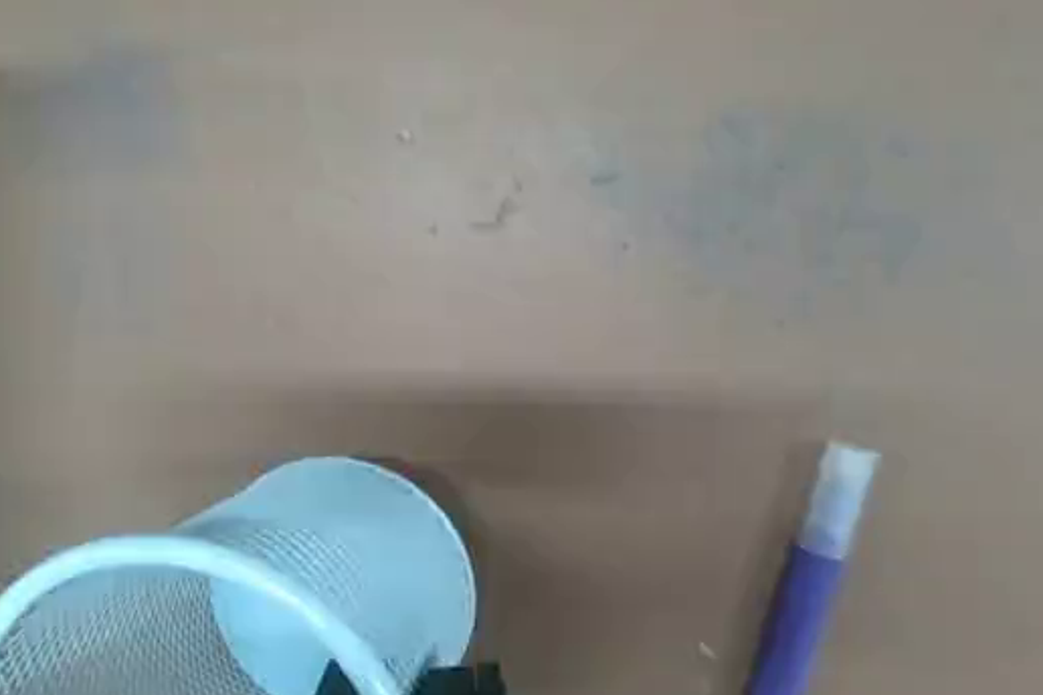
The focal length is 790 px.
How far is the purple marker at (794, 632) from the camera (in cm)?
24.5
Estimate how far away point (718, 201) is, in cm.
23.6
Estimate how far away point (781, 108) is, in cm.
23.1
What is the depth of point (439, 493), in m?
0.26
